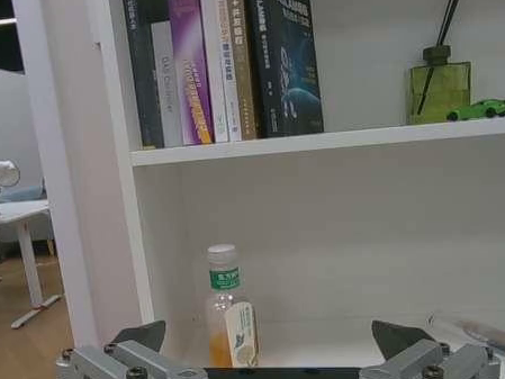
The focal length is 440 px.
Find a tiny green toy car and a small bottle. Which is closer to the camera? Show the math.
Tiny green toy car: pixel (486, 108), depth ≈ 54.6 cm
Small bottle: pixel (228, 310), depth ≈ 60.2 cm
Depths: 54.6 < 60.2
Closer to the camera: tiny green toy car
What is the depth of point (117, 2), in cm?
55.6
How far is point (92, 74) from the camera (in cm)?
78.5
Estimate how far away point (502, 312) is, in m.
0.79
